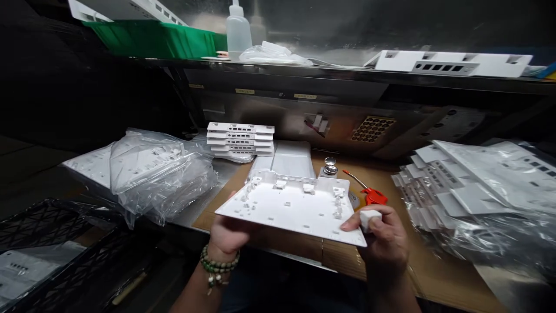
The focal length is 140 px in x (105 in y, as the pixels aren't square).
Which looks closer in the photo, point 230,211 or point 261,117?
point 230,211

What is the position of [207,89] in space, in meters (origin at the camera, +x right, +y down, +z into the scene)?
(-0.293, -0.383, 0.578)

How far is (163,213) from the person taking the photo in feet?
1.014

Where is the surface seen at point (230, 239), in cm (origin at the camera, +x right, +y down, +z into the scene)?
(-7.4, 17.7, 22.2)

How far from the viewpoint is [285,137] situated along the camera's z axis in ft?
2.051

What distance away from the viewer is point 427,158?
14.08 inches

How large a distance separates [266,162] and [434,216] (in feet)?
1.549

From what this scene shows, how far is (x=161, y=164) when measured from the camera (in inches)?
11.81

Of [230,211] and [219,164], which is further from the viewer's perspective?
[219,164]

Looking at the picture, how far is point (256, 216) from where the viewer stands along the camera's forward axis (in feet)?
0.731

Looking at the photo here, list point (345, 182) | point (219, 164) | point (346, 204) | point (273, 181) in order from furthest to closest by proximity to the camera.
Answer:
point (219, 164)
point (273, 181)
point (345, 182)
point (346, 204)

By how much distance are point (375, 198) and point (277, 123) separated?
0.517 meters

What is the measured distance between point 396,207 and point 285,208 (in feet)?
1.315

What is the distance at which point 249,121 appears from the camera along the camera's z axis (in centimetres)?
62.6

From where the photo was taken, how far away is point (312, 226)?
7.98 inches

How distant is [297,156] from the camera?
1.771 feet

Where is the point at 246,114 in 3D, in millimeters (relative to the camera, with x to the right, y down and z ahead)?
(-135, -257, 618)

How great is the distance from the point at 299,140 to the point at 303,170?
218 millimetres

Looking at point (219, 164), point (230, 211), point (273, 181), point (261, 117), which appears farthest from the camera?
point (261, 117)

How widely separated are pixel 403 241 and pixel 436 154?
12.98 inches

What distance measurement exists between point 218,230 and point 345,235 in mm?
203

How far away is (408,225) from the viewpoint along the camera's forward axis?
0.380m
